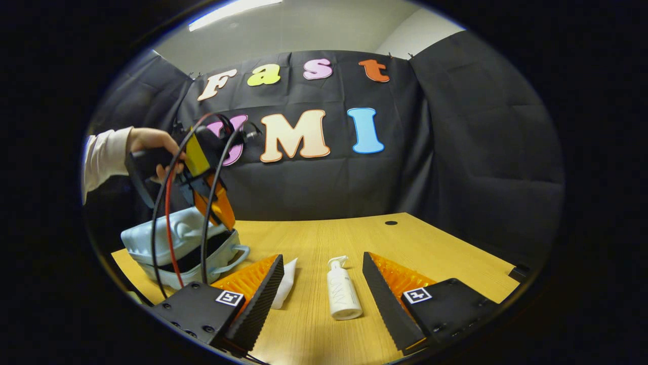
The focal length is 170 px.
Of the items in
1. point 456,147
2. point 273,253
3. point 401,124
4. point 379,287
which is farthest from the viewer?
point 401,124

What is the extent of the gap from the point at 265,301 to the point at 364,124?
0.95 metres

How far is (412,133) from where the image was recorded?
0.84 meters

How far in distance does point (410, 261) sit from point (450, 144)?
31.80 inches

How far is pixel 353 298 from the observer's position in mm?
183

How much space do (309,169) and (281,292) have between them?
2.287ft

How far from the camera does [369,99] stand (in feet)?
2.79

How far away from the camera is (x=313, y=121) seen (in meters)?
0.85

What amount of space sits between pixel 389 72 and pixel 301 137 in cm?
90.5

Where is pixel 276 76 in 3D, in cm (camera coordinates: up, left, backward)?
(87.9, 33.6, -85.0)

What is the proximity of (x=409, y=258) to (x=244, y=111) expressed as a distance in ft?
3.74

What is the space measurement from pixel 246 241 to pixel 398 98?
1226 mm

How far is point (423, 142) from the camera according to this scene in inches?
32.65

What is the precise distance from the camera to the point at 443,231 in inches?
17.69

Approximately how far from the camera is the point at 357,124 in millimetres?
849

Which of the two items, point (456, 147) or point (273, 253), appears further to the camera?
point (456, 147)

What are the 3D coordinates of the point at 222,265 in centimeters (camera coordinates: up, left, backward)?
(-19.8, 22.4, -26.4)

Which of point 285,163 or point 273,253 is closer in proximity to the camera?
point 273,253

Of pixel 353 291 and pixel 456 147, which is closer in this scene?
pixel 353 291

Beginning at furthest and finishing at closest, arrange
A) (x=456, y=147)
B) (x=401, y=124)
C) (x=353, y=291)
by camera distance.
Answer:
1. (x=401, y=124)
2. (x=456, y=147)
3. (x=353, y=291)

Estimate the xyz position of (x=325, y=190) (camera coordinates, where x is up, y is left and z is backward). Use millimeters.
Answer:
(-23, -10, -845)

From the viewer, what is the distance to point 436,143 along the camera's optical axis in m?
0.81

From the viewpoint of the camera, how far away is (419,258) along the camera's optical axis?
12.88 inches
